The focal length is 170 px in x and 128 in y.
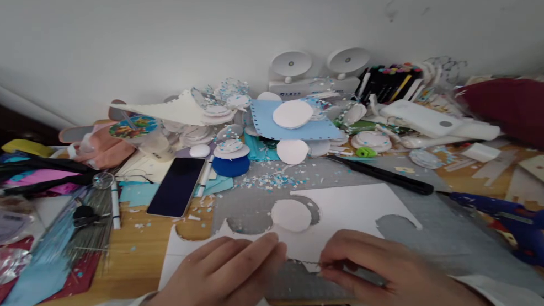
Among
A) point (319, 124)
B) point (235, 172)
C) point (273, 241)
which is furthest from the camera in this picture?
point (319, 124)

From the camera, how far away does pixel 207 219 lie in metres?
0.298

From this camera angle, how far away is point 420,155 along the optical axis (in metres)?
0.400

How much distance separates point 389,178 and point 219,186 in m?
0.336

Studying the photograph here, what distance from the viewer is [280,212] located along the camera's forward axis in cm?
29.3

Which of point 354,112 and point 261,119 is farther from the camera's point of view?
point 354,112

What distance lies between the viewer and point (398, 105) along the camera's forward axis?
466mm

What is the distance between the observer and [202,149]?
403 mm

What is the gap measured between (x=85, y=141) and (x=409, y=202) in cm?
73.3

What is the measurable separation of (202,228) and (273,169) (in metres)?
0.202

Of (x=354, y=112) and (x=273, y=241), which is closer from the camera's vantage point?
(x=273, y=241)

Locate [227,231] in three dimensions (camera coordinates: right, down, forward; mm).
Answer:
(-76, 174, 279)

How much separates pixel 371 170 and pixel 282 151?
0.609ft

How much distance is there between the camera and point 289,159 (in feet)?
1.264

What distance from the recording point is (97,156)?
34.7 cm

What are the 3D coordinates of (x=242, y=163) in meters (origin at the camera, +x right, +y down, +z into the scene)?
(-0.068, 0.031, 0.389)

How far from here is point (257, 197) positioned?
0.333 metres

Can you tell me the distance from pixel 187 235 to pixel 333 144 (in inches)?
15.38

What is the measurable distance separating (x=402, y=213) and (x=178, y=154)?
46.6 centimetres

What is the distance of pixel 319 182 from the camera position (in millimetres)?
364

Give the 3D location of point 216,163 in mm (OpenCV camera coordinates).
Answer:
(-124, 30, 376)

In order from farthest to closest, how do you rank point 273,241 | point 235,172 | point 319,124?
1. point 319,124
2. point 235,172
3. point 273,241
